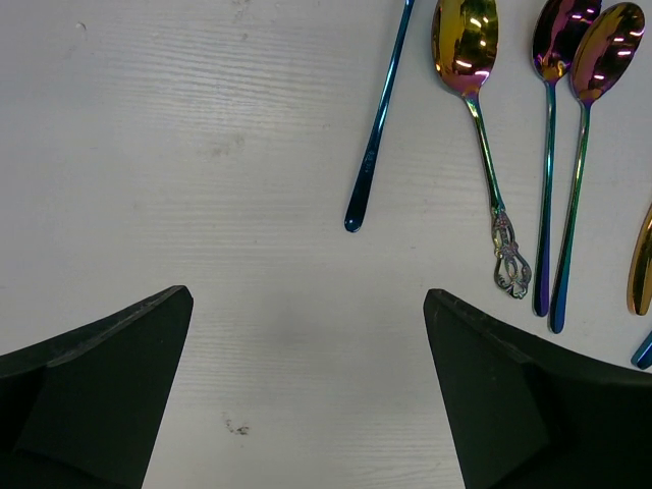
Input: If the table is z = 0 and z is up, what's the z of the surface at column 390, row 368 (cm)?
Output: about 0.0 cm
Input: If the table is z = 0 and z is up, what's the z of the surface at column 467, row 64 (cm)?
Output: about 1.8 cm
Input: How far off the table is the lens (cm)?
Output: about 25.4 cm
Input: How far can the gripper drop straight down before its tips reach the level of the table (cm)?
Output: about 10.9 cm
